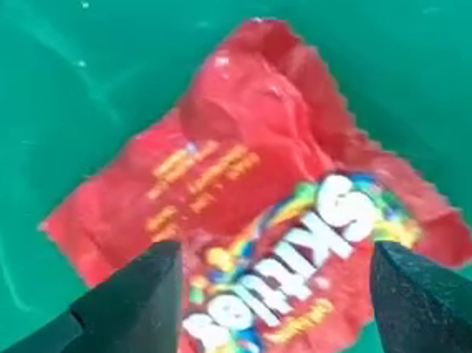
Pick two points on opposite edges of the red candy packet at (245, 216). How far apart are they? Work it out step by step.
Real span: about 7.2 cm
Endpoints: (161, 121), (355, 341)
Span in the image = sqrt((355 - 161)^2 + (341 - 121)^2) = 293 px
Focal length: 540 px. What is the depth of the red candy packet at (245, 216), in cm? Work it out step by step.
Depth = focal length * real span / span in the image = 540 * 7.2 / 293 = 13.3 cm
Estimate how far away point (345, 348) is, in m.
0.14
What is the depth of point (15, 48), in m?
0.14
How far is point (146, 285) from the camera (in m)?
0.08
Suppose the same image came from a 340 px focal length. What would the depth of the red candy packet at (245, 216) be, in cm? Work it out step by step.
Depth = focal length * real span / span in the image = 340 * 7.2 / 293 = 8.4 cm
